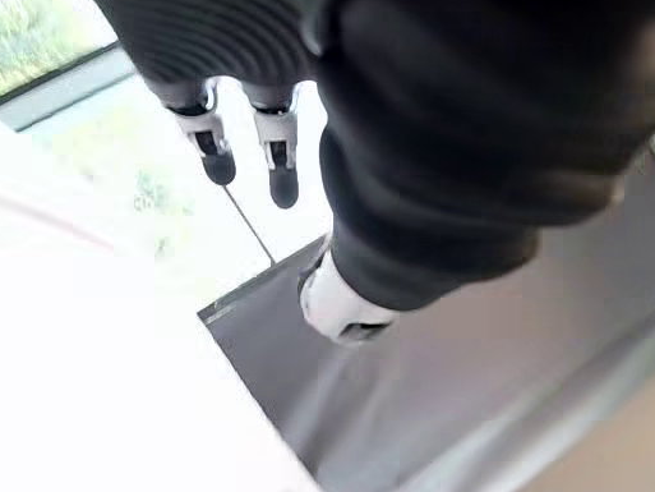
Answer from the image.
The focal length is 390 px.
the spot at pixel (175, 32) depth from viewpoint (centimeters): 7.9
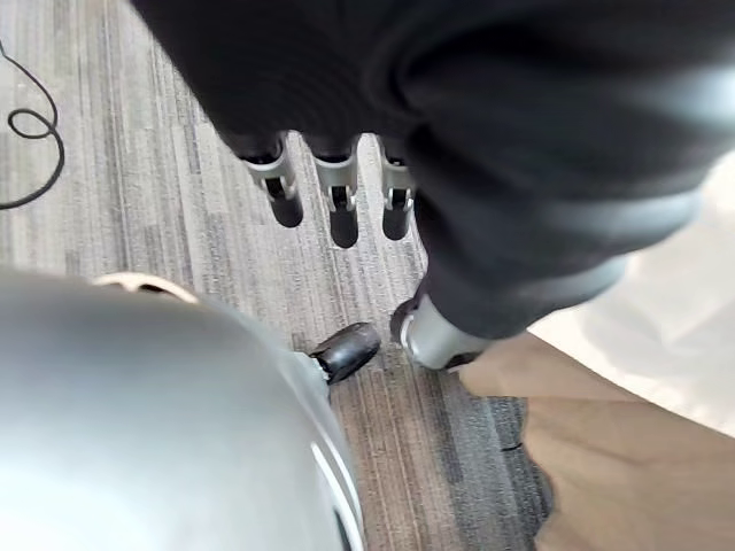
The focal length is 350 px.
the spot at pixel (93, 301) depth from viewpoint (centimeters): 10.8
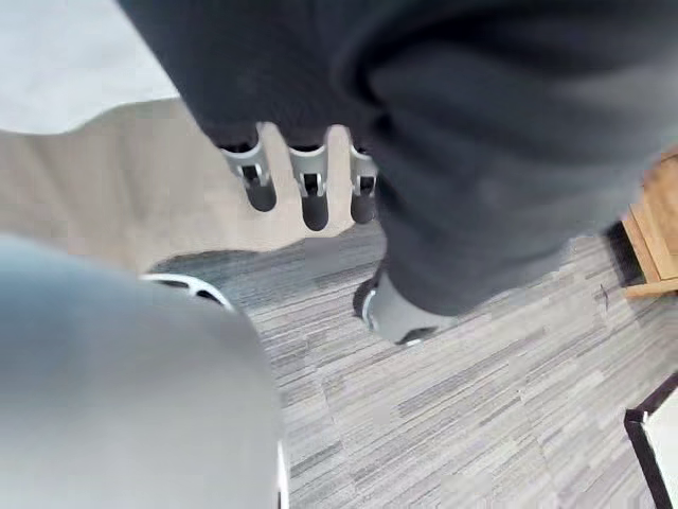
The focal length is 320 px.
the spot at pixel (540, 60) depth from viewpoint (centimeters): 4.0
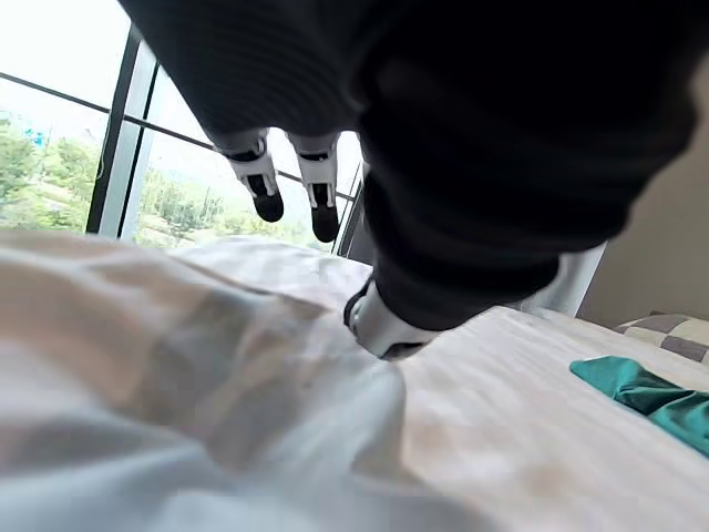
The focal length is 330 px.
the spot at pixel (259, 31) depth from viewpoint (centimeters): 6.3
